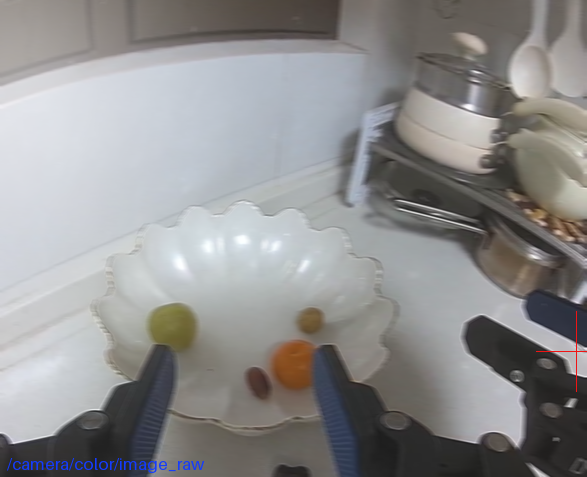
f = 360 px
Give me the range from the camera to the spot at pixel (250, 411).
0.280m
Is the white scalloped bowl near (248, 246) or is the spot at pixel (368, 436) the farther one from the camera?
the white scalloped bowl near (248, 246)
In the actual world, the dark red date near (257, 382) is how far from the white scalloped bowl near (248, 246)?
0.181m
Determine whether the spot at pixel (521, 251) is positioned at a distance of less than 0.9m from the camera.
yes
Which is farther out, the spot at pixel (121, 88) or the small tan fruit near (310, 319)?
the small tan fruit near (310, 319)
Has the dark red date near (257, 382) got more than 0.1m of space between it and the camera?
yes
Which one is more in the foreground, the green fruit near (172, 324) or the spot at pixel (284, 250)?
the green fruit near (172, 324)
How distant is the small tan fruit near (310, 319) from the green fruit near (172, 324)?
0.140m
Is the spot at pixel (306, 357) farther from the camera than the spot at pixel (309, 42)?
no
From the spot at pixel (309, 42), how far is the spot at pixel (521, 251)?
0.426m
